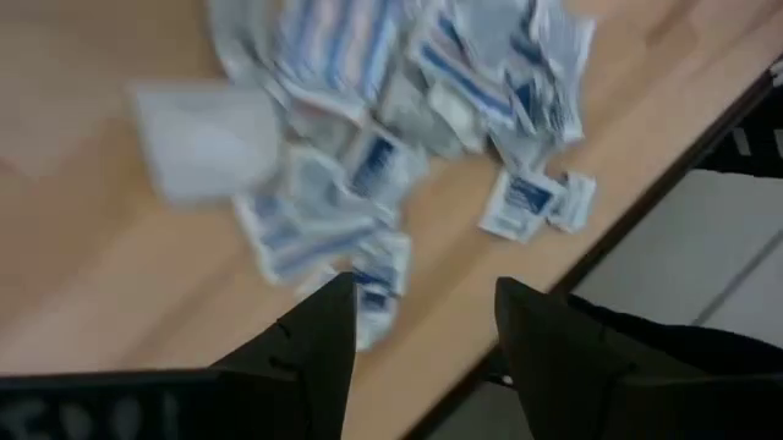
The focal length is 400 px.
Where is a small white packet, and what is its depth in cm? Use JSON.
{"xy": [526, 193], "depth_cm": 27.9}
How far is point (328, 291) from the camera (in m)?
0.093
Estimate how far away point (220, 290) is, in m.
0.226
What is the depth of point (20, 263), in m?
0.189
